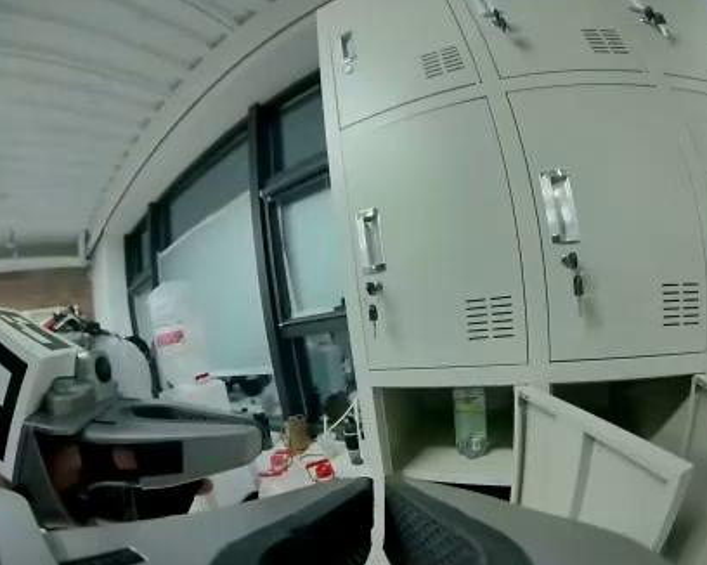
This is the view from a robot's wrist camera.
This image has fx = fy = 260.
Please determine how far apart the green bottle at (468, 418) and pixel (494, 383) are. Use a full sentence.
Answer:
The Euclidean distance from the green bottle at (468, 418) to pixel (494, 383) measures 18.3 centimeters.
Please determine how far apart pixel (539, 226) and pixel (167, 172) are. Use a full sentence.
Answer:
The Euclidean distance from pixel (539, 226) to pixel (167, 172) measures 295.8 centimeters.
Please determine how far apart pixel (222, 305) and pixel (337, 151) are. Use a full sentence.
Answer:
The Euclidean distance from pixel (222, 305) to pixel (337, 151) measures 175.5 centimeters.
